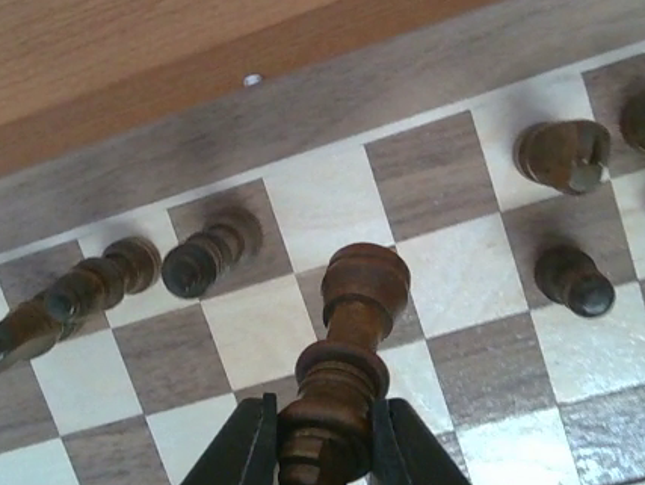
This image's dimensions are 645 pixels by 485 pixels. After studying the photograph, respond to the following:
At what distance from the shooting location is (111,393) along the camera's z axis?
189 millimetres

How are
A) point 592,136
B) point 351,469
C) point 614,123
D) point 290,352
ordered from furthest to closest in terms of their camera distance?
point 290,352
point 614,123
point 592,136
point 351,469

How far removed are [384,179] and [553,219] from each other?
0.158ft

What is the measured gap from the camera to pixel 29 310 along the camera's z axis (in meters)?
0.16

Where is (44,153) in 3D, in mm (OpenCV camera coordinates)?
(-96, -31, 202)

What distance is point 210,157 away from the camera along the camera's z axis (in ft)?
0.56

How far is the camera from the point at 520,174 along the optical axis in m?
0.16

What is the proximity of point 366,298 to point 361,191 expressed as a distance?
0.06 meters

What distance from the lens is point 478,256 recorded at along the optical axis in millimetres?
168

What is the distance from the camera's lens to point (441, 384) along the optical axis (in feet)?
0.58

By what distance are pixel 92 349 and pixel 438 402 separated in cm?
10.8

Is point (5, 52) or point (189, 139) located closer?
point (189, 139)

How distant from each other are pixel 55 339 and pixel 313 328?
74 mm

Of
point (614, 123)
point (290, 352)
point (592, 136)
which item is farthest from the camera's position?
point (290, 352)

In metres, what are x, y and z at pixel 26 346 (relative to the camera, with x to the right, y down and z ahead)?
(-0.078, 0.027, 0.155)

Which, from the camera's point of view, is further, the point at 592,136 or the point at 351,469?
the point at 592,136

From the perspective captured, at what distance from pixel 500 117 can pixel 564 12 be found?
3.1cm

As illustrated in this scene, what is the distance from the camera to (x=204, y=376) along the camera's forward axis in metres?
0.18

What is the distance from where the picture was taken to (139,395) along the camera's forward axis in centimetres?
18.8

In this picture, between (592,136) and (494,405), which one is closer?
(592,136)

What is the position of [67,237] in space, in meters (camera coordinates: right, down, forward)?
(-0.079, -0.001, 0.181)

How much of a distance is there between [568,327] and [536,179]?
0.05 m

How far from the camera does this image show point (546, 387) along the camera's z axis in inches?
6.83
